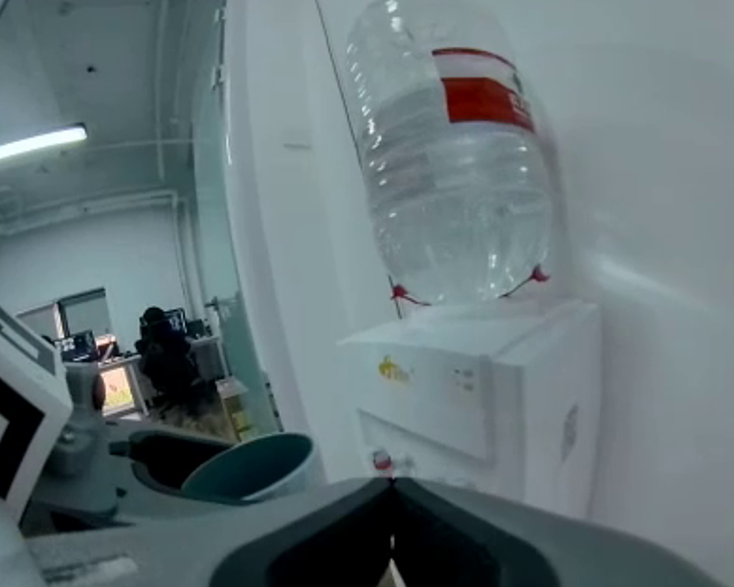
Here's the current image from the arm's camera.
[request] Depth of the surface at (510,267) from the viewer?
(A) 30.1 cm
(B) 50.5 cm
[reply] A
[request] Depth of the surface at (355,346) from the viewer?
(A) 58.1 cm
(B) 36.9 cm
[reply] B
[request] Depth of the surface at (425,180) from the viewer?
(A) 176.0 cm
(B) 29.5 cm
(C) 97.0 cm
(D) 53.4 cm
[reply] B
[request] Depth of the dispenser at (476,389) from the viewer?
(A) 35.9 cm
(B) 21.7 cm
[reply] B
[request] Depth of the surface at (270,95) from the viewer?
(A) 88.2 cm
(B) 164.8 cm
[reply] A
